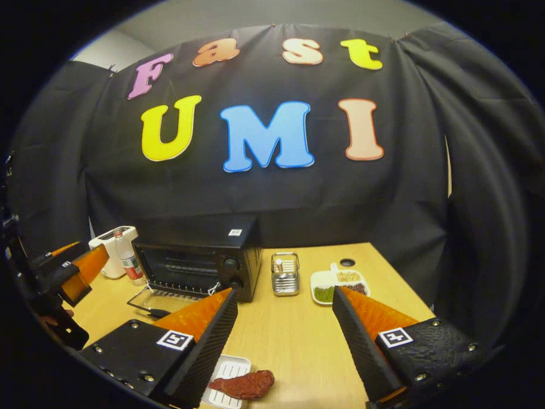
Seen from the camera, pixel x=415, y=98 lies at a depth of 539 mm.
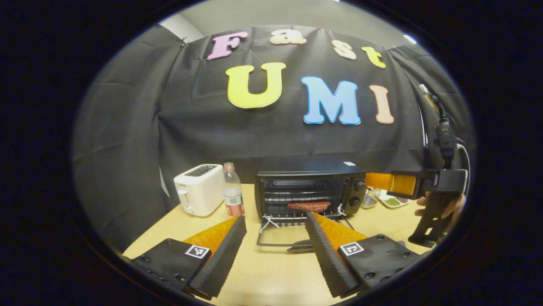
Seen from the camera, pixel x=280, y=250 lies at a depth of 294 mm.
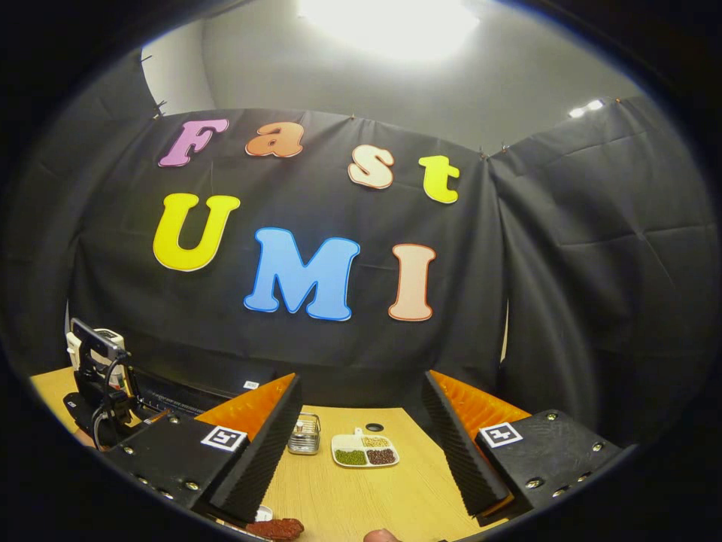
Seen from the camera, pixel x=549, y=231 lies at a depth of 683 mm.
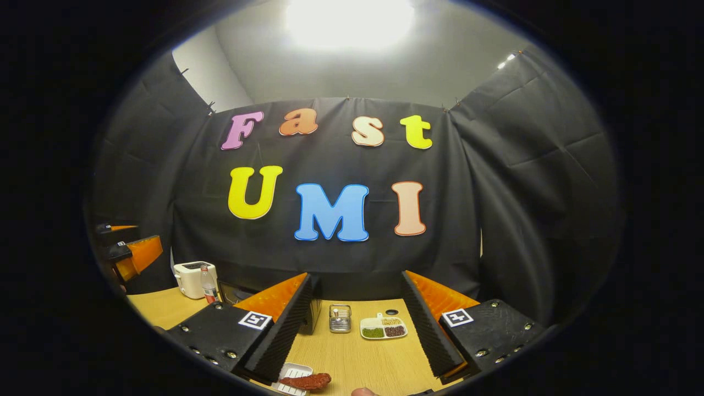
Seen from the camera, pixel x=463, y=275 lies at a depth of 691 mm.
